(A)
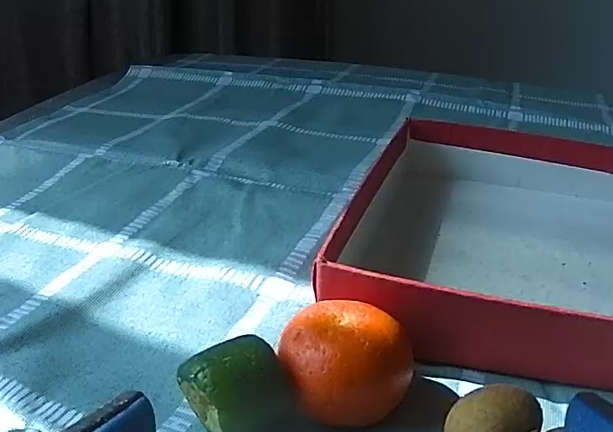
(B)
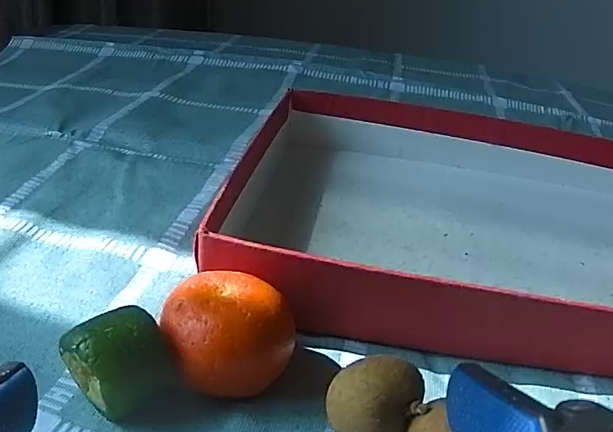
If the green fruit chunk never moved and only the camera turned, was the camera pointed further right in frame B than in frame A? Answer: Yes
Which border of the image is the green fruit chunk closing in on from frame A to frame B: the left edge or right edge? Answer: Left edge
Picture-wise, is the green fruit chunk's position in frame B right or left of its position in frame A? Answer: Left
